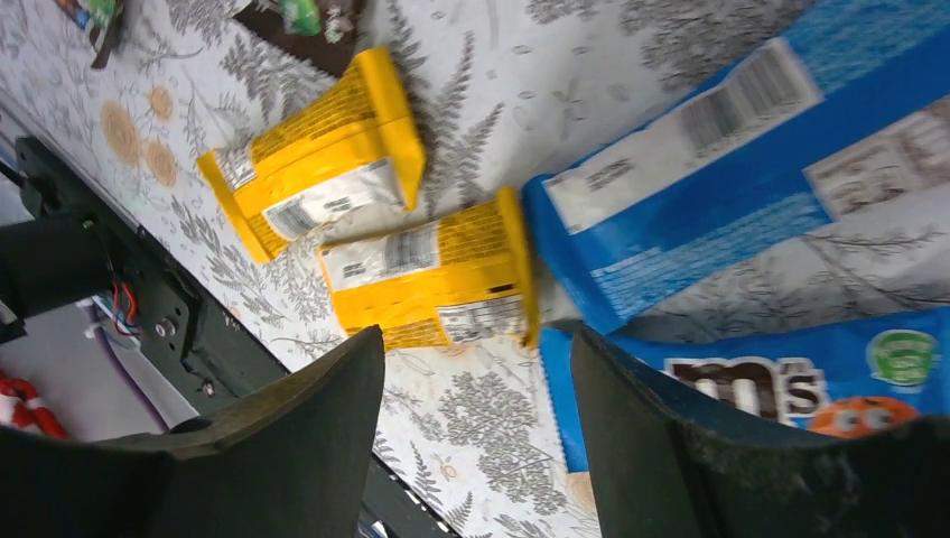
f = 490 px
As seen in the photo, from the yellow candy bag at column 337, row 161 the gripper is off to the right.
Horizontal move in the image needed to bring the yellow candy bag at column 337, row 161 to the overlapping blue bag at column 773, row 156: right.
